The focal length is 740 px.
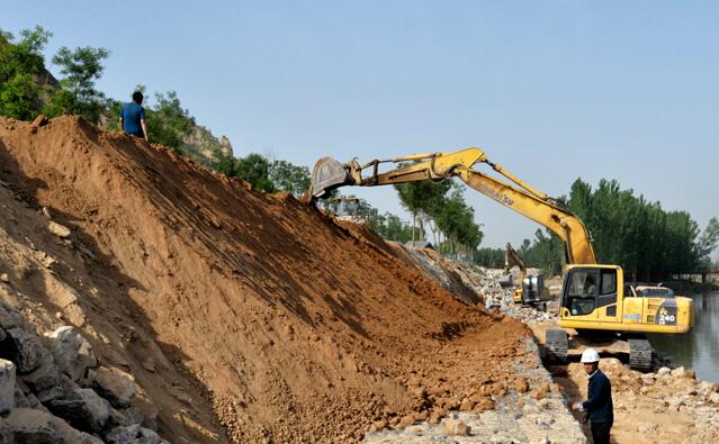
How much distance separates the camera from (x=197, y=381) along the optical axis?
855 centimetres

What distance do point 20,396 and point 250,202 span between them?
36.5ft

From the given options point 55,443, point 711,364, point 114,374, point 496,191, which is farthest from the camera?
point 711,364

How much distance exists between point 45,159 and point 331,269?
655cm

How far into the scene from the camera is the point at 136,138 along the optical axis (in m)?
13.6

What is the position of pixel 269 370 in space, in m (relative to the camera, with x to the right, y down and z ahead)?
(-1.13, 1.86, 9.29)

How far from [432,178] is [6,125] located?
9853mm

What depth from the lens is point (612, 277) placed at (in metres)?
15.6

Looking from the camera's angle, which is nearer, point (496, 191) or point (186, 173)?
point (186, 173)

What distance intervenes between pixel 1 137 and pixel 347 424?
7166 mm

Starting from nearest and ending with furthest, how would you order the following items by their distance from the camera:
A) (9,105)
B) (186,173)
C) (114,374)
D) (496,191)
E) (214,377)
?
(114,374) → (214,377) → (186,173) → (496,191) → (9,105)

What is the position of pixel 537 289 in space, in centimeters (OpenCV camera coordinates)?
(689, 262, 2867)

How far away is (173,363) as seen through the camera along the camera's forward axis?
8.63 meters

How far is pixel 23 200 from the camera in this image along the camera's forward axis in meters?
10.2

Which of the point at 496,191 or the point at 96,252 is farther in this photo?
the point at 496,191

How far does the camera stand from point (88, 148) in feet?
37.6

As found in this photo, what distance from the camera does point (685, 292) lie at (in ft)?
242

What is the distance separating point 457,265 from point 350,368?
35858 millimetres

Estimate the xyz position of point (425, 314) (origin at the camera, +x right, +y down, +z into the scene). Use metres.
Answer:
(1.53, 2.12, 17.02)

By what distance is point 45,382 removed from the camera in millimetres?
5727

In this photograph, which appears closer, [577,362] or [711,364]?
[577,362]

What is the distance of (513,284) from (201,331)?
34.5m

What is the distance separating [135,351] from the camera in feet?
26.9
